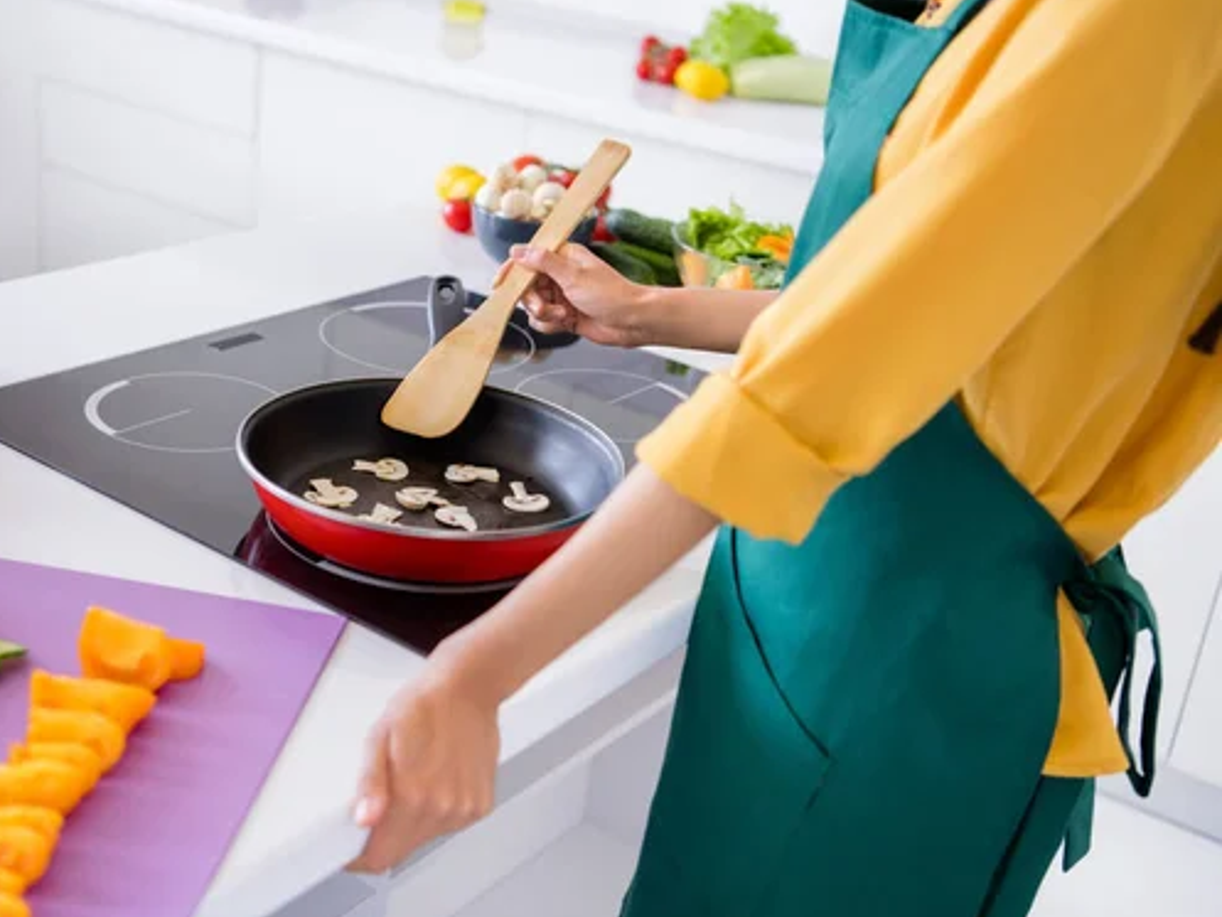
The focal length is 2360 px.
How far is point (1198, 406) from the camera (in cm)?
138.5
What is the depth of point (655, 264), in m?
2.23
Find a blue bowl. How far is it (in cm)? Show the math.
Pixel: (517, 232)
Edges: (475, 232), (591, 229)
Apparent size = √((591 - 475)² + (232 - 229)²) = 116 px
Actual size ≈ 10.8 cm
Distance = focal length · actual size / apparent size = 2360 · 10.8 / 116 = 219.7 cm
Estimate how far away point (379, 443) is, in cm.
170.3
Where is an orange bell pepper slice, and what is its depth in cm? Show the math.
Pixel: (92, 696)
Edges: (30, 687), (153, 706)
Apparent size = √((153 - 30)² + (706 - 687)²) = 124 px
Actual size ≈ 7.1 cm
Distance = focal length · actual size / apparent size = 2360 · 7.1 / 124 = 135.1 cm
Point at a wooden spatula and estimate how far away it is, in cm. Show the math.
Pixel: (488, 323)
Edges: (406, 431), (620, 143)
Apparent size = √((620 - 406)² + (431 - 143)²) = 359 px
Actual size ≈ 25.7 cm
Distance = focal length · actual size / apparent size = 2360 · 25.7 / 359 = 168.9 cm
